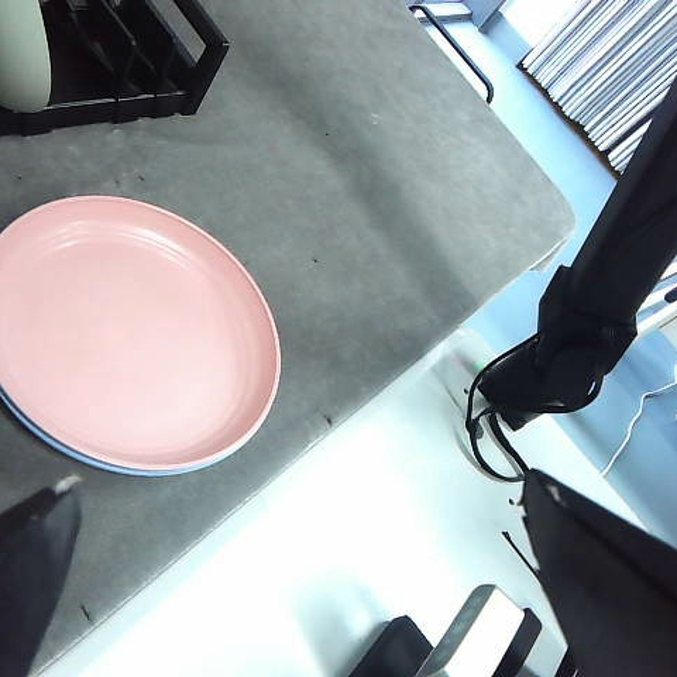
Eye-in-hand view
How far left or right should I steer the arm to line up with the pink plate at [123, 329] in meters?
=> 0.125 to the left
How far ahead of the fingertips is the pink plate at [123, 329], measured along the gripper's pointing direction in meters? Just the number.
=> 0.311
